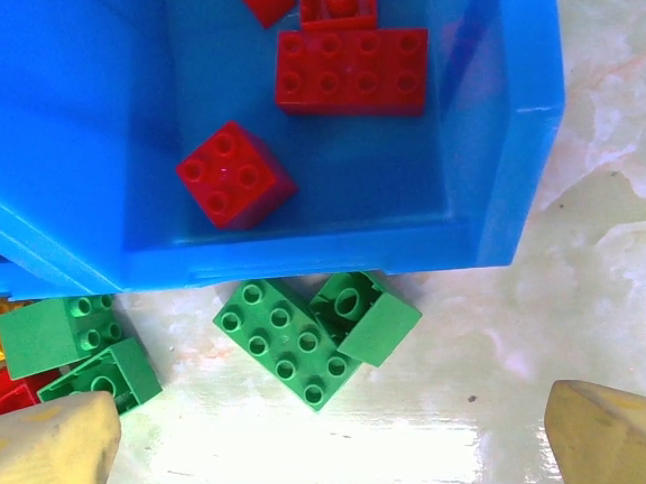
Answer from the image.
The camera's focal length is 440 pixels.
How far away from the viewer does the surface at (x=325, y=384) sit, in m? 0.191 m
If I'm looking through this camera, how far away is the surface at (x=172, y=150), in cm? 20.8 cm
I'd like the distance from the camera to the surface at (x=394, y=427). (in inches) 8.1 in
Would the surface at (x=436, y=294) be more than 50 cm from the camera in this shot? No
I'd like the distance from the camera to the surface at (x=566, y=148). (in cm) 19.0 cm
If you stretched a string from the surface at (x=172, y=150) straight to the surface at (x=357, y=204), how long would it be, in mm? 92 mm
